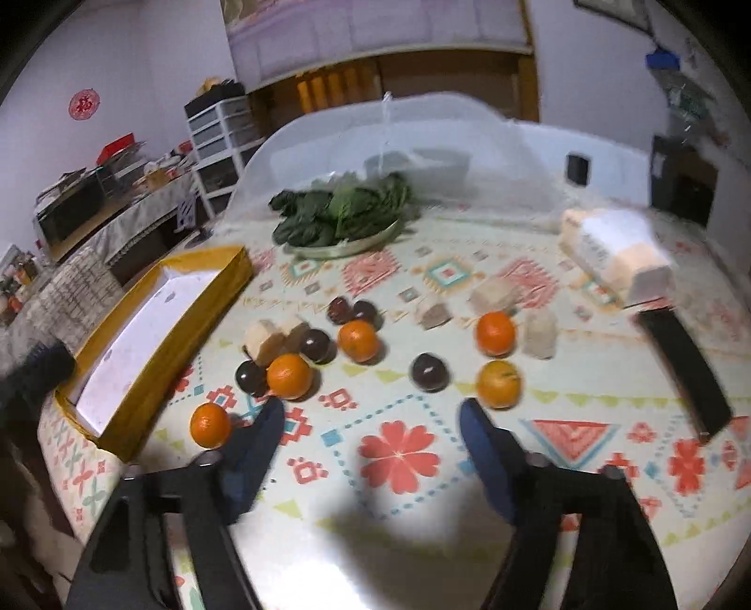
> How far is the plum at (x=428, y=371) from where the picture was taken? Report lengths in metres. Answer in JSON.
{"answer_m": 0.197}
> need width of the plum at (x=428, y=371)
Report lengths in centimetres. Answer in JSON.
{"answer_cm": 3.1}
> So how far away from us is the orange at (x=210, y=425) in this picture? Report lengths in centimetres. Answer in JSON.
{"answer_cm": 18.0}
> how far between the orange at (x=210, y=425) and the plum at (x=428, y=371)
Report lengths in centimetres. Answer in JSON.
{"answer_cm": 16.5}
